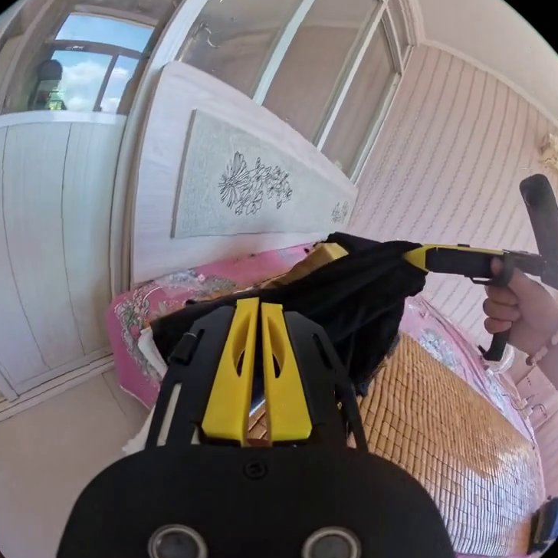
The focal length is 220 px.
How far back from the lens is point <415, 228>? Around 179.4 cm.
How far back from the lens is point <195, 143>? Around 48.7 cm.
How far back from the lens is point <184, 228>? Around 58.6 cm.
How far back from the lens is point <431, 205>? Around 166.5 cm.
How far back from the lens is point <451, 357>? Around 94.2 cm.
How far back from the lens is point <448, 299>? Around 171.5 cm.
